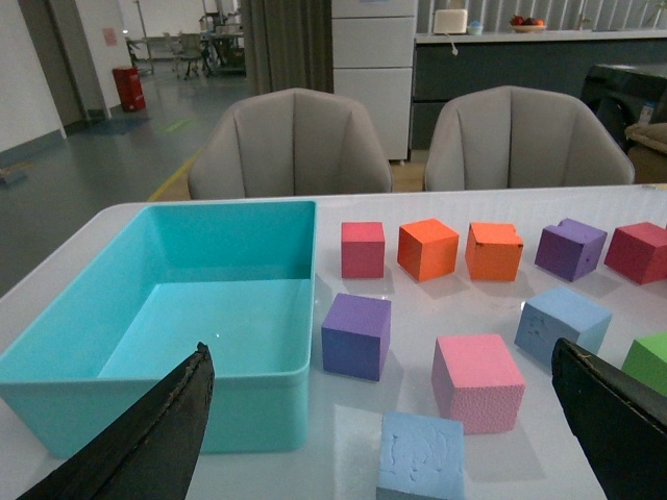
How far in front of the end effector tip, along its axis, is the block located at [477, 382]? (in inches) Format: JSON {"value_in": 6.4}
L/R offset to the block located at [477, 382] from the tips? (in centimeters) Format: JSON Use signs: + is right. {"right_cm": 10.9}
